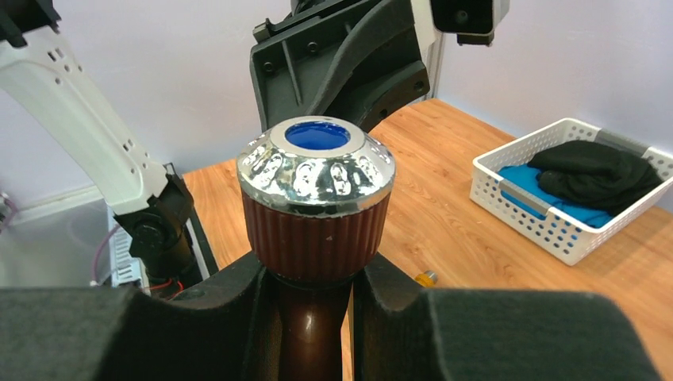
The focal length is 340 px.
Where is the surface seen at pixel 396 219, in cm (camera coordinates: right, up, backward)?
(10.8, -5.3, -58.8)

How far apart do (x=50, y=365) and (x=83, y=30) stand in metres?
0.701

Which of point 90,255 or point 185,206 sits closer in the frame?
point 185,206

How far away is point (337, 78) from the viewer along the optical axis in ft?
0.609

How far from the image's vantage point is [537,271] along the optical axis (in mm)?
494

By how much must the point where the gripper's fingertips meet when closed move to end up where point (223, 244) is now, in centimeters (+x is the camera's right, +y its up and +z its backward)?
(-17.3, -7.2, -40.4)

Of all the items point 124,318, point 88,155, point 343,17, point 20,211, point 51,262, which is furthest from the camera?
point 20,211

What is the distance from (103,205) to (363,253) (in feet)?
2.322

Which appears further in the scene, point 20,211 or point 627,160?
point 20,211

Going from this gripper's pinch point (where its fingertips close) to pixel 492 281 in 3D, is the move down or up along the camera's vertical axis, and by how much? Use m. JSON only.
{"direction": "down", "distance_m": 0.113}

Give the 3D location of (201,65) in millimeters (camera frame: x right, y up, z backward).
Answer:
(-258, 240, -662)

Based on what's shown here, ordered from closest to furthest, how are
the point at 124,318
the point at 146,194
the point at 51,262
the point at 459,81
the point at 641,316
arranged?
the point at 124,318
the point at 146,194
the point at 641,316
the point at 51,262
the point at 459,81

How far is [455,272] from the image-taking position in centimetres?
49.6

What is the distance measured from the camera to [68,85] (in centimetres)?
32.5

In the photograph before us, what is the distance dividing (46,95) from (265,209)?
0.365m

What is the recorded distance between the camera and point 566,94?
686 mm

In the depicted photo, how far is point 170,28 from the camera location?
1.981ft

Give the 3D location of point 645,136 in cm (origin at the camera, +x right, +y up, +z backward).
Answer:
(55.2, 9.1, -59.8)

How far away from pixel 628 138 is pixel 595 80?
12.2 cm

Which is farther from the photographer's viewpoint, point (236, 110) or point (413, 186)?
point (236, 110)

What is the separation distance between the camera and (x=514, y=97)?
2.571ft

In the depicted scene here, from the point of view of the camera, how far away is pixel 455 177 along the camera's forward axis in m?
0.680

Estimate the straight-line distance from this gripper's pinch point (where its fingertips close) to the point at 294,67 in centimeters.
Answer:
10.6

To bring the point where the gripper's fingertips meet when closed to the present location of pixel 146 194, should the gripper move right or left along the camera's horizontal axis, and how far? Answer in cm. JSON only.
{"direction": "left", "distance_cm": 21.1}

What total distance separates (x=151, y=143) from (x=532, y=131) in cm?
83.3

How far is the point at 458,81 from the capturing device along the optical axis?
35.76 inches

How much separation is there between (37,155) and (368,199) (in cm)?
76.4
